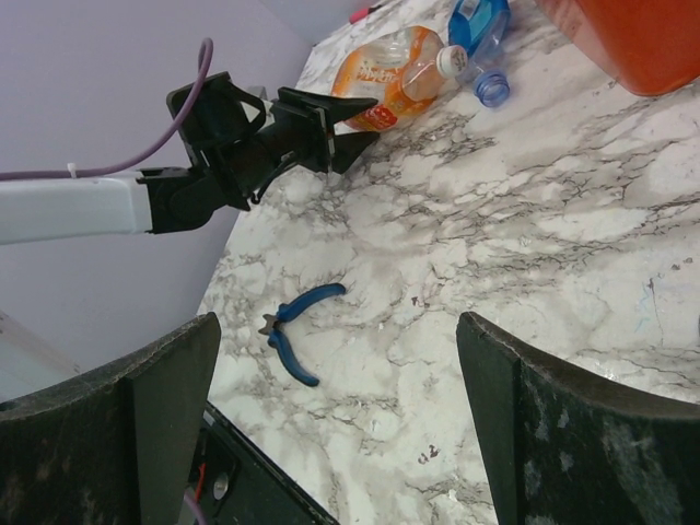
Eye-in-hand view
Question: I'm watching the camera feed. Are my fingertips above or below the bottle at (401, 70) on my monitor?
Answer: Below

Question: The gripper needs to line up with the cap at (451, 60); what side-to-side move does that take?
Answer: Right: 11.1 cm

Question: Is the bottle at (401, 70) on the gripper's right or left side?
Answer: Right

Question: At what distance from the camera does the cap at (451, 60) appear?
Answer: 44.9 cm

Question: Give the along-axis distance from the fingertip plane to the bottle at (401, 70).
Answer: 40.2 cm

